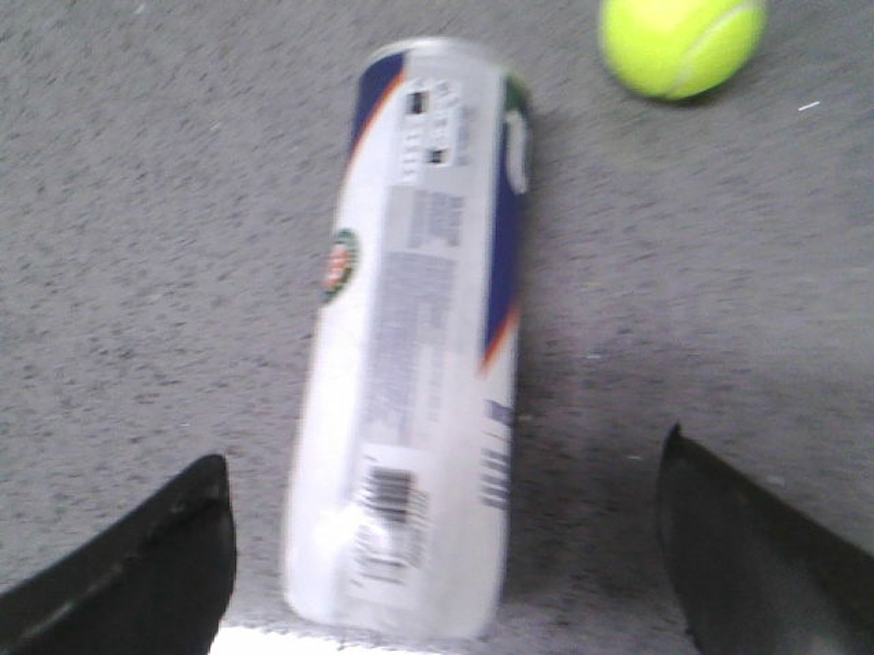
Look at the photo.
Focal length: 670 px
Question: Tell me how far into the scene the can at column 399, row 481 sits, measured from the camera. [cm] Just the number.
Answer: 20.5

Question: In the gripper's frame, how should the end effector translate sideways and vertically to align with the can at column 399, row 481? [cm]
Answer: left by 1.4 / down by 4.9

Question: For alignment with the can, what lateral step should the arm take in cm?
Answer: left by 1.4

